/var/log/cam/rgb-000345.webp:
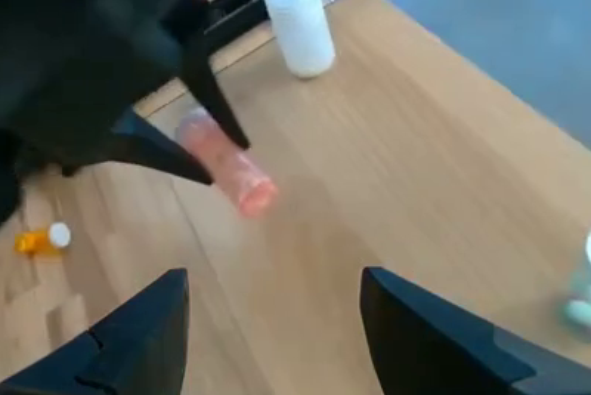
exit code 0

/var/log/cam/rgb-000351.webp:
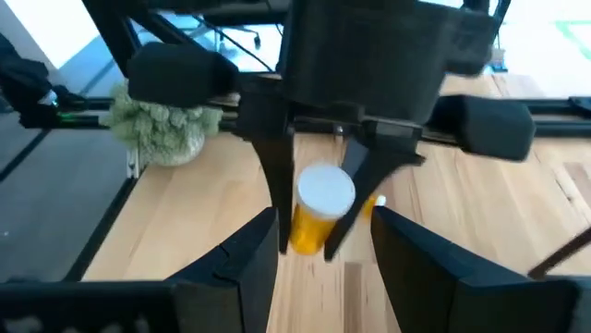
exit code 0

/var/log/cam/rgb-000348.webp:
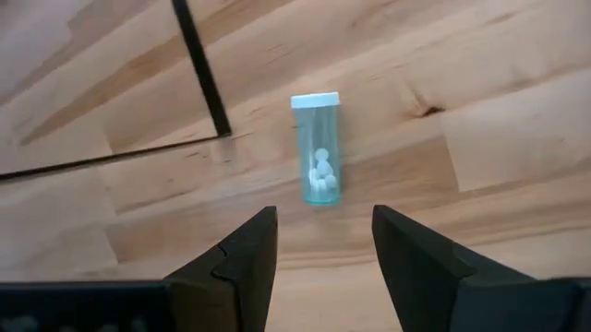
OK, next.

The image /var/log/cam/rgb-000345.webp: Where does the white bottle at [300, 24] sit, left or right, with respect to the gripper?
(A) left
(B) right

(B) right

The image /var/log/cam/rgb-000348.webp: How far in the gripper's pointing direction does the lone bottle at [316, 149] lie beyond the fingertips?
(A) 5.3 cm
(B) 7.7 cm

(B) 7.7 cm

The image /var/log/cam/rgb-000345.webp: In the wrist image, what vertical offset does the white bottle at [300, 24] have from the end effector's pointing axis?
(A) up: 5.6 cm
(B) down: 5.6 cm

(A) up: 5.6 cm

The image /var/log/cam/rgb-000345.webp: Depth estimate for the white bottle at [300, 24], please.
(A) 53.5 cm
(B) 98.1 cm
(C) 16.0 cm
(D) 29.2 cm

(D) 29.2 cm

